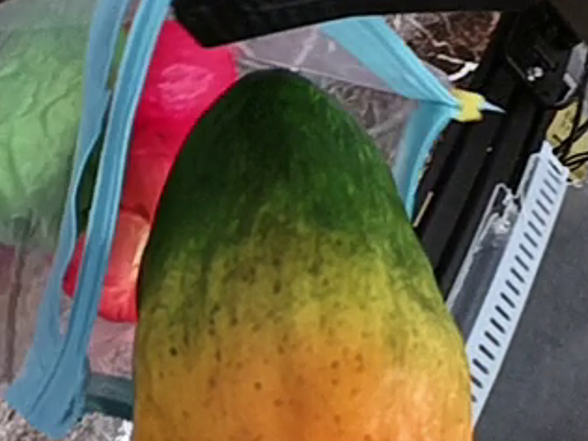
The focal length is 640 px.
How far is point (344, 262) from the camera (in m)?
0.08
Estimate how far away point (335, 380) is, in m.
0.07
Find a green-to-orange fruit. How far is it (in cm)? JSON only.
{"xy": [305, 432], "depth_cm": 6.7}
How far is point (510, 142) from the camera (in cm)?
47.1
